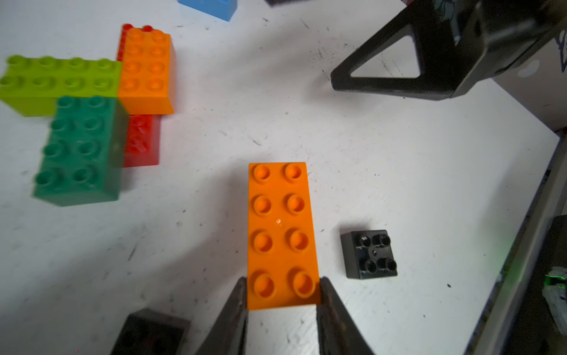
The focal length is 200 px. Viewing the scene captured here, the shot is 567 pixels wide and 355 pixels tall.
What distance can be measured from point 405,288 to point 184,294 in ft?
0.563

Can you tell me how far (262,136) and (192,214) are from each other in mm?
89

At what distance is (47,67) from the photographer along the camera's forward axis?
0.136 metres

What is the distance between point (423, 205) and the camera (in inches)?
7.82

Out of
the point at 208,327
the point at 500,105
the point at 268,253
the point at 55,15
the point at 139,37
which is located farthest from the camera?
the point at 500,105

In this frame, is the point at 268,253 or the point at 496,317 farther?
the point at 496,317

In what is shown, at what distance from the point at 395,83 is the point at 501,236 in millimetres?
198

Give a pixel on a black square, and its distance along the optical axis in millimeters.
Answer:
(369,254), 150 millimeters

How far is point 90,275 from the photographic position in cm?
12.7

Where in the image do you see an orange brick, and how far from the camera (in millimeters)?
(281, 233), 92 millimeters

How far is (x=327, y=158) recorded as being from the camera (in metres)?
0.197

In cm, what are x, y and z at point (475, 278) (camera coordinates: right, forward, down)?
(17.5, 18.0, 8.9)

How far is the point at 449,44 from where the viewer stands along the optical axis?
12.8 cm

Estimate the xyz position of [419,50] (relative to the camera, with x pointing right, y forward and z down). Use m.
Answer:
(0.094, 0.135, -0.078)

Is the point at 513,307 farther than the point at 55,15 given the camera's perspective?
No

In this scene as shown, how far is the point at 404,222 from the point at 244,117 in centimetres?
17.9

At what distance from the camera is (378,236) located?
154 millimetres

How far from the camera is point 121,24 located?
8.25 inches

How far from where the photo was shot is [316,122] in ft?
0.694
